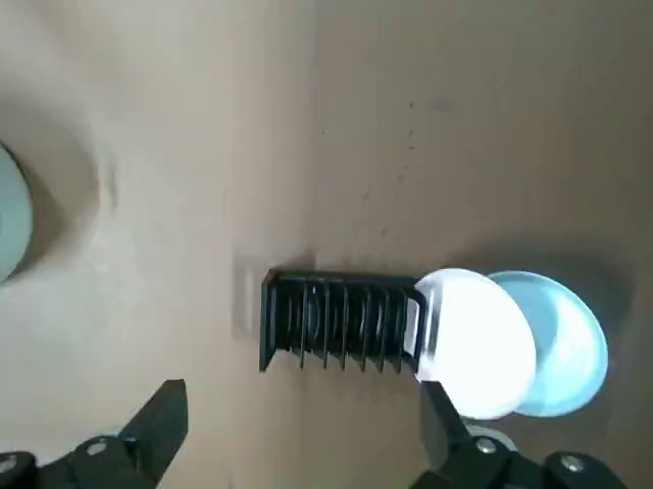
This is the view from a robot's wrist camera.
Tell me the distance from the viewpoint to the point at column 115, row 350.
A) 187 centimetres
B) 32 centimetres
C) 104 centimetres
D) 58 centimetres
D

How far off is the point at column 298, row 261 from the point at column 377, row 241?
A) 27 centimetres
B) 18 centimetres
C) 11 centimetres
C

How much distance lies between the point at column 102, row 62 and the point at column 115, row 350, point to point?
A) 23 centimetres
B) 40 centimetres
B

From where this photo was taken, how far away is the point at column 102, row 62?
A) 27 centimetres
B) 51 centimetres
B

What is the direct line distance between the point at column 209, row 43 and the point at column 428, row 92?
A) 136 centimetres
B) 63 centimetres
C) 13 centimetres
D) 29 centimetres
D

